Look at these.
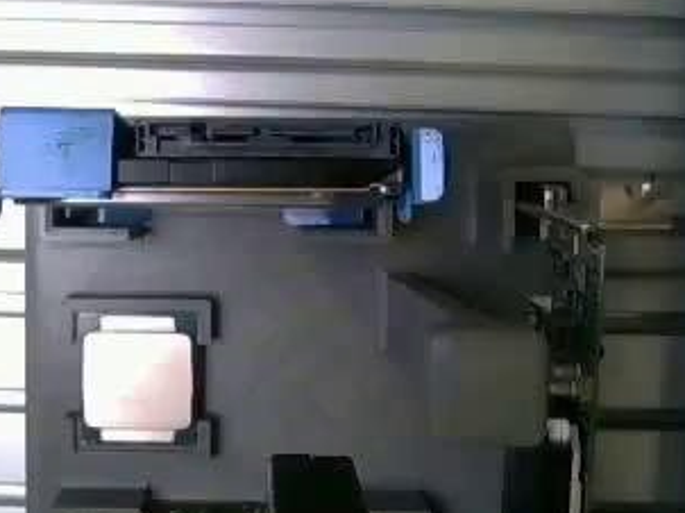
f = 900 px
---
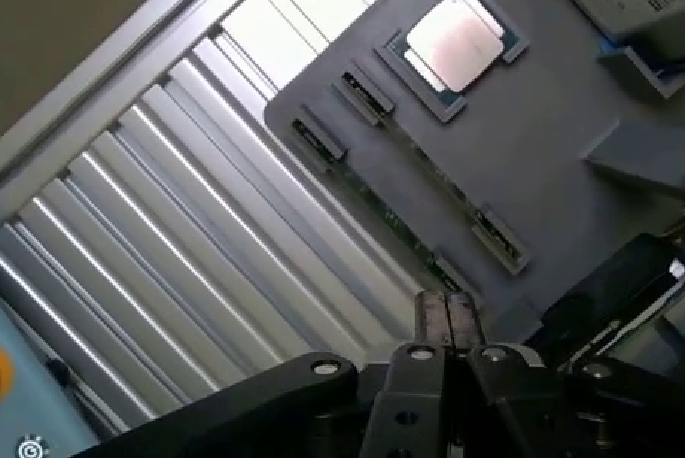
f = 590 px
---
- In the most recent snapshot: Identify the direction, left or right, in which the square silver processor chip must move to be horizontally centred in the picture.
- left
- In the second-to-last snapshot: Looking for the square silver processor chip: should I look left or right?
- left
